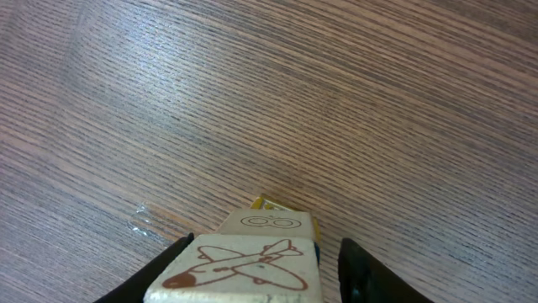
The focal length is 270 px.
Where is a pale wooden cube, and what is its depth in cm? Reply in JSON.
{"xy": [234, 268], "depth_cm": 6.0}
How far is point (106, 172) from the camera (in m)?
0.142
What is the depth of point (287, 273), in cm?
5.8
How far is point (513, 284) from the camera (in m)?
0.126
